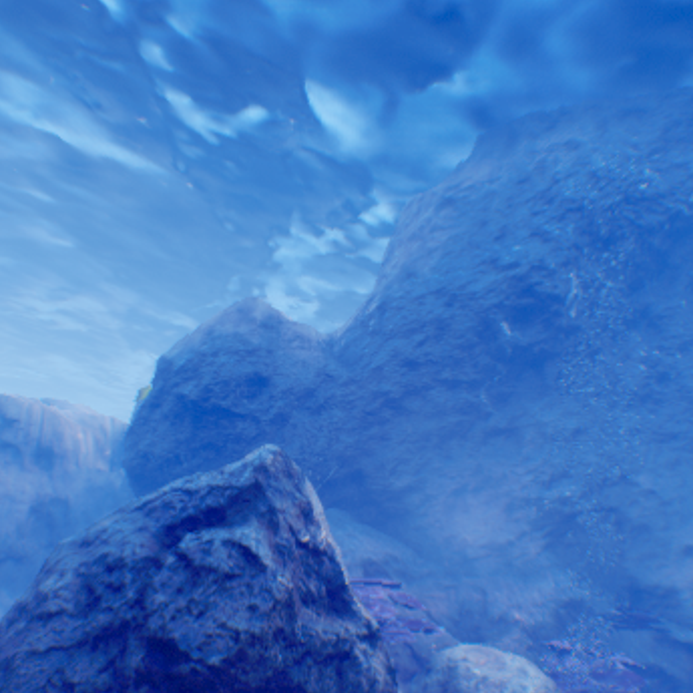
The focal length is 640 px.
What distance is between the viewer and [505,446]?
1085 centimetres

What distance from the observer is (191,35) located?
1176 cm

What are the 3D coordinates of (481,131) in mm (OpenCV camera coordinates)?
(2665, -4286, 13741)

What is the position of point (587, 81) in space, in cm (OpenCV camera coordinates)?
(420, -461, 1219)

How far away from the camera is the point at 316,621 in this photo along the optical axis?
5352mm

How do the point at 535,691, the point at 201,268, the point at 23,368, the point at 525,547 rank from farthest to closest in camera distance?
the point at 23,368
the point at 201,268
the point at 525,547
the point at 535,691

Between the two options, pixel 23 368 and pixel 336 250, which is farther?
pixel 23 368

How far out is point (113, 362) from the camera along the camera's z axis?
36.0 metres

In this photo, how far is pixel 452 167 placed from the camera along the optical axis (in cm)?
1503

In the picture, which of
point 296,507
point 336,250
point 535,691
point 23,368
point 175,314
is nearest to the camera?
point 296,507

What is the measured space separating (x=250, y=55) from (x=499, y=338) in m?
6.83

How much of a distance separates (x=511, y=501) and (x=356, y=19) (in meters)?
8.33

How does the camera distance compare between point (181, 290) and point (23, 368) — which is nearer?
point (181, 290)

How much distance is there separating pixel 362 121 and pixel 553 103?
12.0ft

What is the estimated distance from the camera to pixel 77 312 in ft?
90.9

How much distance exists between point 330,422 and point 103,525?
513cm

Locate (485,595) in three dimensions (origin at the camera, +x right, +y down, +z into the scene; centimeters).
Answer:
(208, 382, 966)

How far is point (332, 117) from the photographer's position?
13.7 m

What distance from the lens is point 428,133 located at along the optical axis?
13930 mm

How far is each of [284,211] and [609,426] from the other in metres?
10.2

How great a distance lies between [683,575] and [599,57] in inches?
336

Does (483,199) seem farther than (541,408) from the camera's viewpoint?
Yes

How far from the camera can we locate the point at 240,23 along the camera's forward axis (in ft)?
37.5
